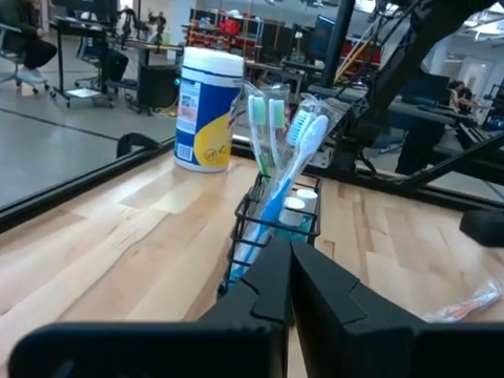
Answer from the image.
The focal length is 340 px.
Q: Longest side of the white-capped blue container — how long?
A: 9.2 in
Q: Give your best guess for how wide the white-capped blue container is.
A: 4.4 in
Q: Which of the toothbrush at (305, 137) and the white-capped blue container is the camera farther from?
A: the white-capped blue container
